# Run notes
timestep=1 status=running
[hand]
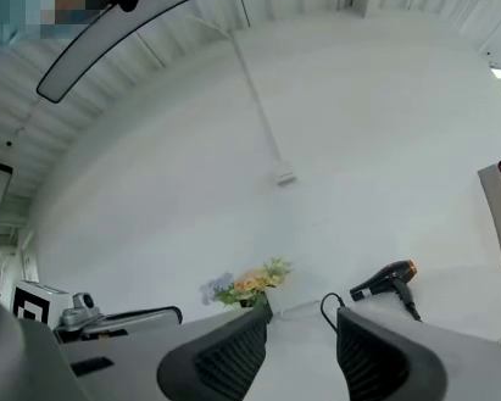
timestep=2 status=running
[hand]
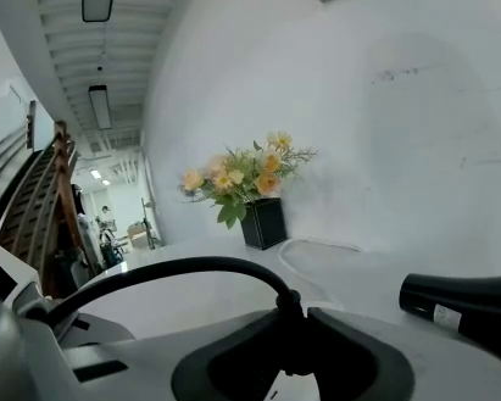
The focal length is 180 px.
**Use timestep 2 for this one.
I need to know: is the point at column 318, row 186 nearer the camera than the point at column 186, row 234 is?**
Yes.

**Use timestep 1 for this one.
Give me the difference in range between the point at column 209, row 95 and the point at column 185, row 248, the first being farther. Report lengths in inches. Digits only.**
7.5

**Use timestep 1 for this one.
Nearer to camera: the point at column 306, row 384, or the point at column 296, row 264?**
point at column 306, row 384

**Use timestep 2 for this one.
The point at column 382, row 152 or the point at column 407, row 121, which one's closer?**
point at column 407, row 121

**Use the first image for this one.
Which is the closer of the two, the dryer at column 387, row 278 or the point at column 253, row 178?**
dryer at column 387, row 278

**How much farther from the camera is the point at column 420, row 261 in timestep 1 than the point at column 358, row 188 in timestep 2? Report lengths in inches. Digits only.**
10.4

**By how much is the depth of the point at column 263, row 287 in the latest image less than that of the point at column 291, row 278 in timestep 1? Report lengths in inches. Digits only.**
17.5

